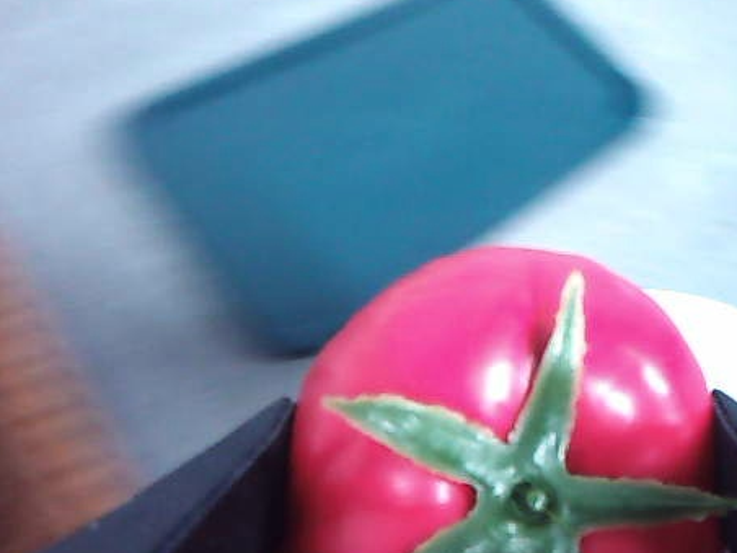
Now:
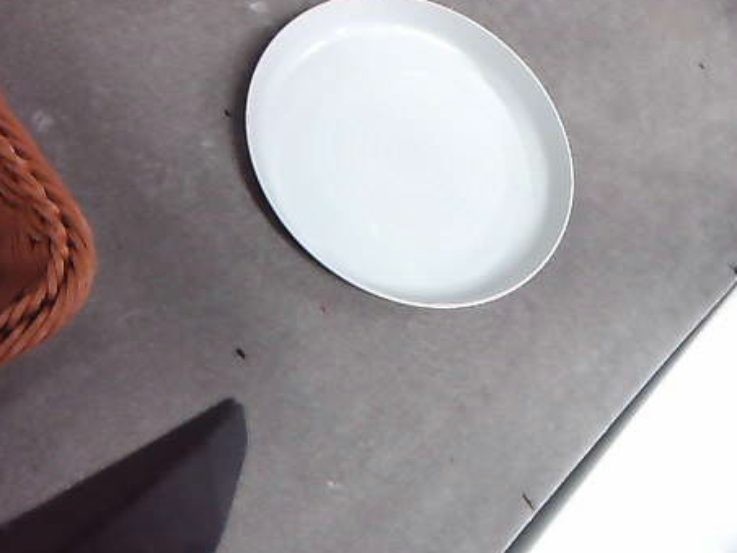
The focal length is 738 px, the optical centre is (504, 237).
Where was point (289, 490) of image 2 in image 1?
out of view
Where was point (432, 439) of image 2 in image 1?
out of view
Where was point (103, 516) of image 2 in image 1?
on the gripper
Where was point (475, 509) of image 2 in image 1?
out of view
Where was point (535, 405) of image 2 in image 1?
out of view
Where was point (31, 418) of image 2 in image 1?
out of view
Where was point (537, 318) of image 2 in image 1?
out of view
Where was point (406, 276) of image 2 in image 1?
out of view
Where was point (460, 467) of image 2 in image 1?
out of view
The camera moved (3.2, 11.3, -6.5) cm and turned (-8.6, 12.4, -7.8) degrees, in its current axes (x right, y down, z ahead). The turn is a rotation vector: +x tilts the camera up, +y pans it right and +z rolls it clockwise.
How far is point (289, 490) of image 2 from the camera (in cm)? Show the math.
Match in image 1: out of view, so can't triangulate
Depth by eye ≈ 32.8 cm
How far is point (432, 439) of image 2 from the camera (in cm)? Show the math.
Match in image 1: out of view, so can't triangulate
Depth by eye ≈ 36.5 cm
